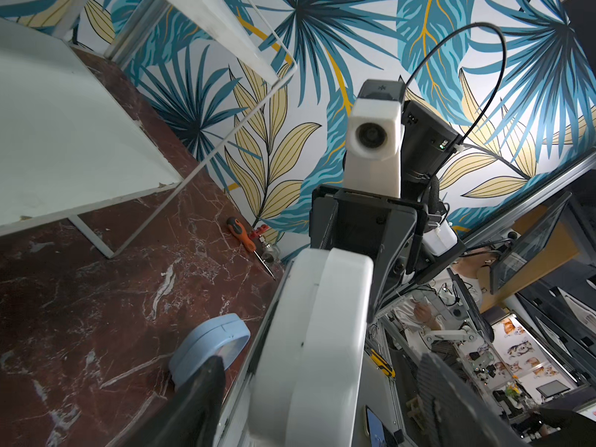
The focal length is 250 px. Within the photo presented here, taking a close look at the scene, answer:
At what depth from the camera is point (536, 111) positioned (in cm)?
60.2

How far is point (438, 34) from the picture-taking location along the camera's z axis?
59.5cm

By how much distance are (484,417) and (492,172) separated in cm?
81.1

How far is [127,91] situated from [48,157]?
0.589m

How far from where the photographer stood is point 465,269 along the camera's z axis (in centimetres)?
77.5

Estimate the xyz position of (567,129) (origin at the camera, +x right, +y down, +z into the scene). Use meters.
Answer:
(0.722, -0.235, 0.603)

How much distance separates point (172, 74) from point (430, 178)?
0.782 meters

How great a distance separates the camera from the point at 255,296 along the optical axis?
59.4cm

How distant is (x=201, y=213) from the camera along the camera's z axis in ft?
2.032

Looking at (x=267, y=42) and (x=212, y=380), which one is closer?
(x=212, y=380)

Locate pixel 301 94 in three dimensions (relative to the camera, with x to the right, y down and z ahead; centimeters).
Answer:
(1.3, -33.7, 69.7)

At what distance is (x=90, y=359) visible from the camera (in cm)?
30.4

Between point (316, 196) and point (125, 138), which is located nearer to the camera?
point (316, 196)

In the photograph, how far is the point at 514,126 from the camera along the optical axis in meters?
0.621

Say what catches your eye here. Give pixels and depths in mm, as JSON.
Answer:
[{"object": "light-blue square clock", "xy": [211, 344], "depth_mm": 326}, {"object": "orange screwdriver", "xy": [240, 234], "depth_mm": 663}]

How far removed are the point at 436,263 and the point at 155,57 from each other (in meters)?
0.895

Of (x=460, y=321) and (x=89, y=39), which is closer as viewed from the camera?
(x=89, y=39)

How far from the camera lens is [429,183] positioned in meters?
0.269
